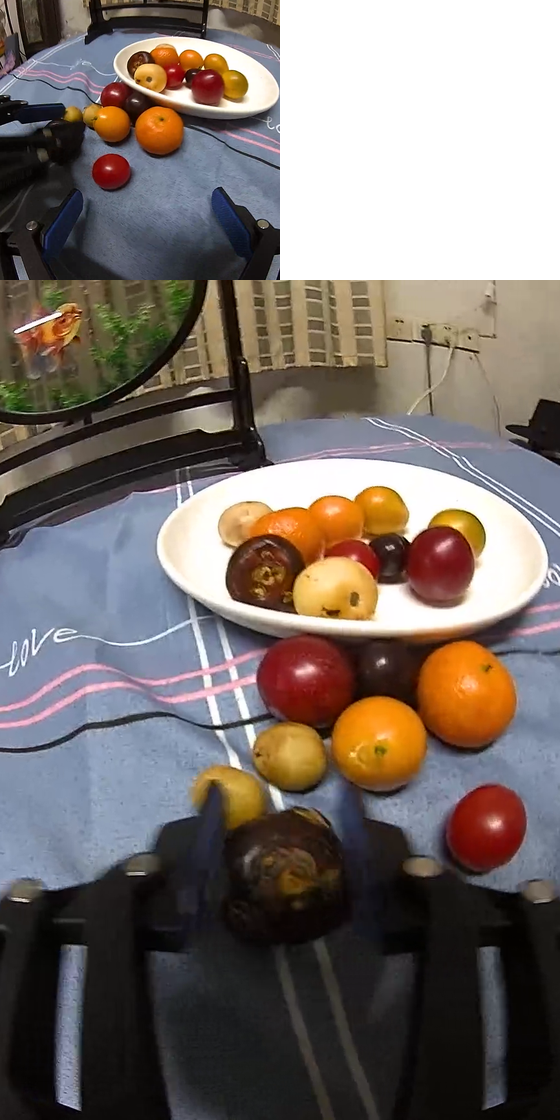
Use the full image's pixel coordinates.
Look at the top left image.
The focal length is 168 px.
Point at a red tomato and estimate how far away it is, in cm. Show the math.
Pixel: (111, 171)
Endpoints: (91, 172), (131, 172)
Size in the image = 131 − 91 = 40 px
Physical size ≈ 3.1 cm
Depth = focal length × physical size / size in the image = 168 × 3.1 / 40 = 13.0 cm
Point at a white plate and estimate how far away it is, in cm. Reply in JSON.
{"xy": [265, 85], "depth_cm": 20.2}
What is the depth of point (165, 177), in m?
0.140
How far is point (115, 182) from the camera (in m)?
0.123
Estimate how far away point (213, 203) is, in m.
0.112
